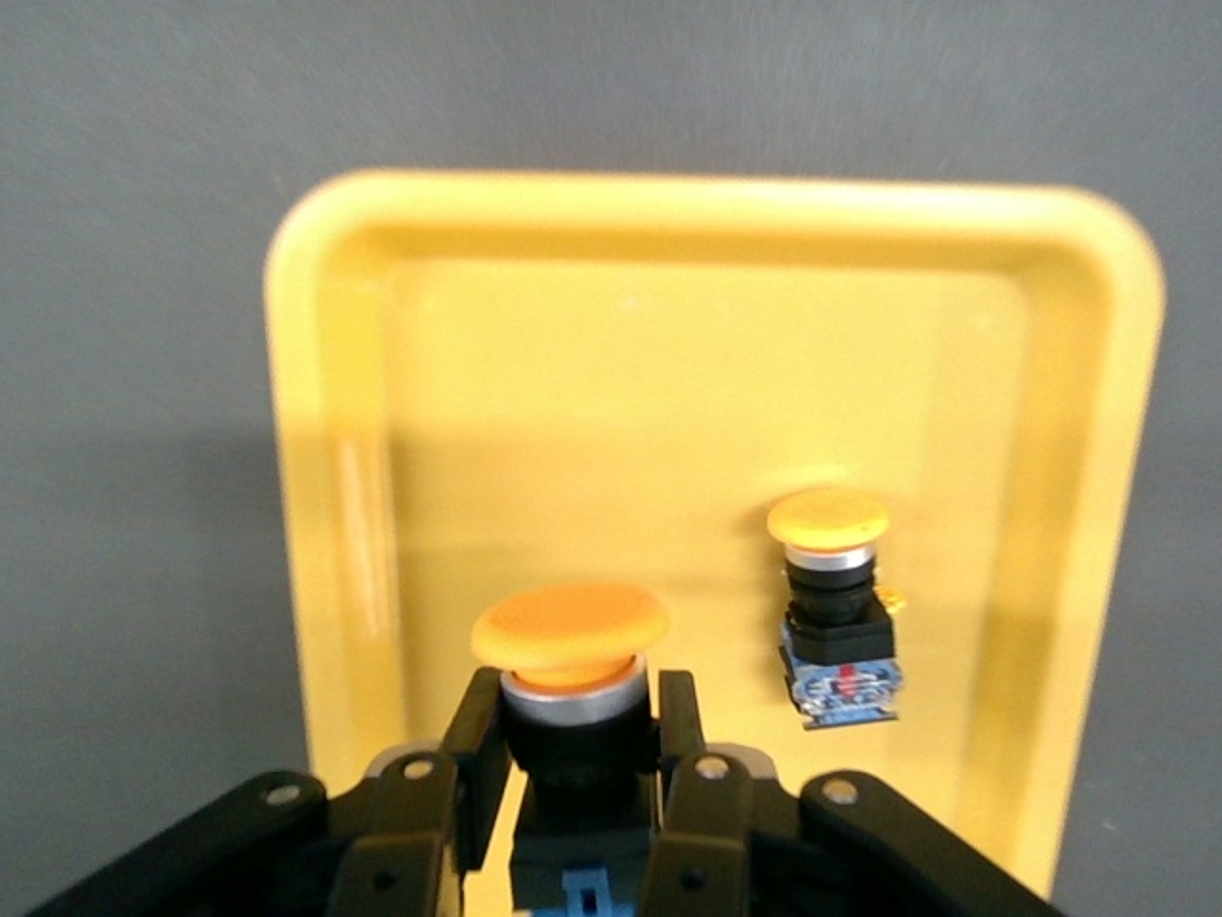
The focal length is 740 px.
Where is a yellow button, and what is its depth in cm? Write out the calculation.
Pixel: (566, 639)
Opposite edges: (472, 638), (657, 638)
Size in pixels = 657 − 472 = 185 px
Physical size ≈ 3.7 cm
Distance = focal length × physical size / size in pixels = 740 × 3.7 / 185 = 14.8 cm
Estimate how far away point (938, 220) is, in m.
0.221
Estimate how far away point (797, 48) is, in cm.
23.1
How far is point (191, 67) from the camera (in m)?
0.237
